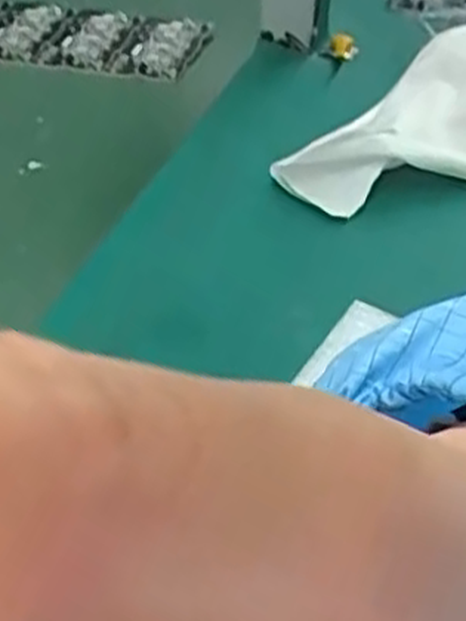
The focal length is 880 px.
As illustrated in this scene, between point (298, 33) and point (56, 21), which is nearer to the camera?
point (298, 33)

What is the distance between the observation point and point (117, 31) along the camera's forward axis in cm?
70.0

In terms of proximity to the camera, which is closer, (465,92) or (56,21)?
(465,92)

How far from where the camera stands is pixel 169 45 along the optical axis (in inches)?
26.75

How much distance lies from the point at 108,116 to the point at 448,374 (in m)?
0.60

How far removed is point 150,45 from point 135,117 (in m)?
0.07

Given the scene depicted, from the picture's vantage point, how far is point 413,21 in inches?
25.14

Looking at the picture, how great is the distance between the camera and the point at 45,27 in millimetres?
710

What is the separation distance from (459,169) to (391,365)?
357mm

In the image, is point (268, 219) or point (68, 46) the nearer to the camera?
point (268, 219)

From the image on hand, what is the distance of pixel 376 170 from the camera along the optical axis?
484mm

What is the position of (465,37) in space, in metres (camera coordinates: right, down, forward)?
(0.155, -0.182, 0.579)

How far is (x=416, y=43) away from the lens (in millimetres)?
648

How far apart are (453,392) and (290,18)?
524 millimetres

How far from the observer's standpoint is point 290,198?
0.48 metres

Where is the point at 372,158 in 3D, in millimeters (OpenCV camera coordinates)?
(76, -83, 480)

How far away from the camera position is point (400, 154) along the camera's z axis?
483mm

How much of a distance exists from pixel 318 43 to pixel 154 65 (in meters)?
0.12

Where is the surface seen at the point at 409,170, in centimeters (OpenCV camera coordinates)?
(10.0, -7.9, 49.6)

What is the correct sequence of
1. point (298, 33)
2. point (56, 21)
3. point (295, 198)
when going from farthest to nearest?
point (56, 21) > point (298, 33) > point (295, 198)

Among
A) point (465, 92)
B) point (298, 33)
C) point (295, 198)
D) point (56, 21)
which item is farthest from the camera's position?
point (56, 21)

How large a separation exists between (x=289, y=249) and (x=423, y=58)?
0.514ft

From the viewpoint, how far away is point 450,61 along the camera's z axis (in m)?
0.55
